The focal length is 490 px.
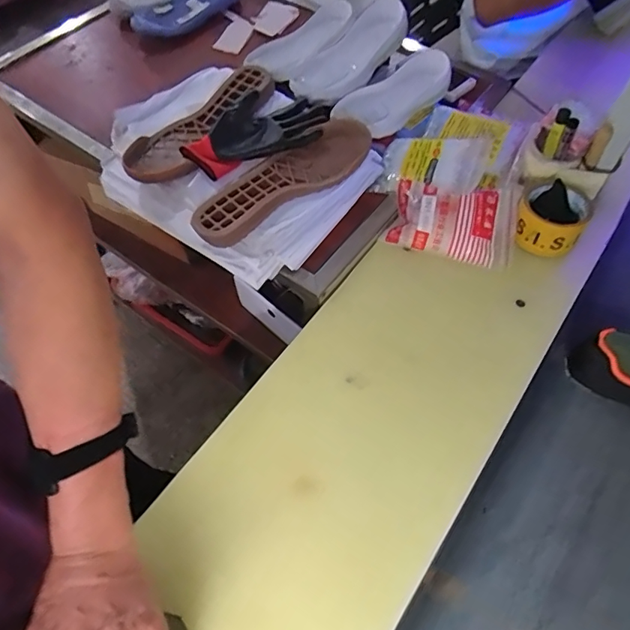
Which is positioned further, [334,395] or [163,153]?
[163,153]

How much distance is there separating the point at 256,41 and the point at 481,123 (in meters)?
0.512

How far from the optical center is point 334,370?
59.8cm

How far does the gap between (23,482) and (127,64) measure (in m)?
0.877

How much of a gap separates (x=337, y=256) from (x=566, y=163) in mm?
369

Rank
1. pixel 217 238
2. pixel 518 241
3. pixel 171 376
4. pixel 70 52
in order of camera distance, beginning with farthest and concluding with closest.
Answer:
pixel 171 376
pixel 70 52
pixel 518 241
pixel 217 238

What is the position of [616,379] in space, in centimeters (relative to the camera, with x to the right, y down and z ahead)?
(38.1, 8.1, 62.5)

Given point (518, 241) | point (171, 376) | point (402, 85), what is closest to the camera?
point (518, 241)

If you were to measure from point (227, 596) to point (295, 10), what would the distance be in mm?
1016

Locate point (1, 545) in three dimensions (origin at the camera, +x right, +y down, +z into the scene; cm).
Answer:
(-24.1, 17.8, 38.0)

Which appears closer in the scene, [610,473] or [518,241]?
[610,473]

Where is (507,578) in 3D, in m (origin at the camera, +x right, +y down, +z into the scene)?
(0.208, 0.285, 0.533)

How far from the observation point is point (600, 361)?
24.82 inches

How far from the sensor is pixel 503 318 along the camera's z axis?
2.072 ft

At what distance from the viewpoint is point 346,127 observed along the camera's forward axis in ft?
2.278

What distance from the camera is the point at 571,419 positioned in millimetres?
611

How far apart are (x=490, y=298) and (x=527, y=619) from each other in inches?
14.14

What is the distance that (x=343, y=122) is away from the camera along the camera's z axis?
2.309 ft

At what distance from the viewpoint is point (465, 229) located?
660 millimetres

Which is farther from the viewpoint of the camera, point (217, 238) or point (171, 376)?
point (171, 376)

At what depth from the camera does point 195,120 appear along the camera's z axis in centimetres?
74.0

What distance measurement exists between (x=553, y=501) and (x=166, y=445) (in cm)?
97.8

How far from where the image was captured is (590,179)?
740 mm
